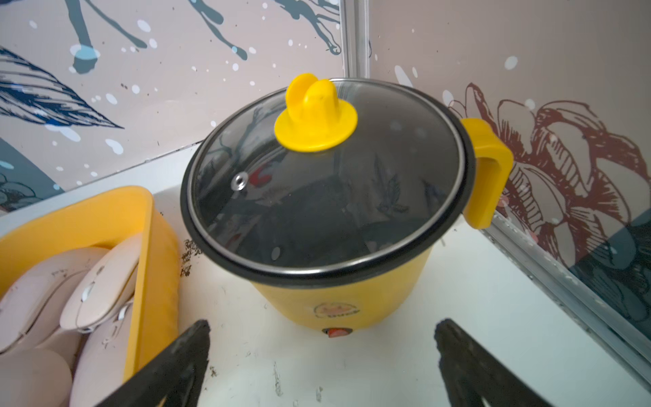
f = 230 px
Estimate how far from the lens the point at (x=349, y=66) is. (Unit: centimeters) Approx. 46.1 cm.
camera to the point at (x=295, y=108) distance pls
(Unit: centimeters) Approx. 12.2 cm.
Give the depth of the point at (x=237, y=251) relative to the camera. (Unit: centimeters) Approx. 10.3 cm.
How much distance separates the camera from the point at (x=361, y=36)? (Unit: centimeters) Approx. 41.6 cm.
